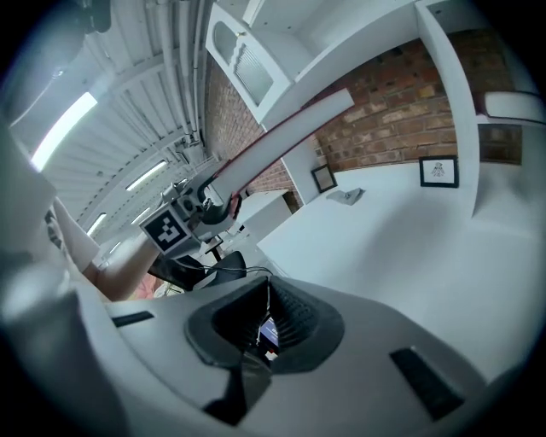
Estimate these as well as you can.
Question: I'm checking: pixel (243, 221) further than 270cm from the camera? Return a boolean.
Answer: False

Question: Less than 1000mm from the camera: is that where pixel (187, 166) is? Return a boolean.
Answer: False

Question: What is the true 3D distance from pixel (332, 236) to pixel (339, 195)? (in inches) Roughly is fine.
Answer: ~10in.

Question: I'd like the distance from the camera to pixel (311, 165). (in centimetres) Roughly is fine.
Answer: ~73cm.

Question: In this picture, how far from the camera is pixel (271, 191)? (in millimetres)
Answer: ~1667mm.

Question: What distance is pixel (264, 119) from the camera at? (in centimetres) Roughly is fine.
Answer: ~54cm.

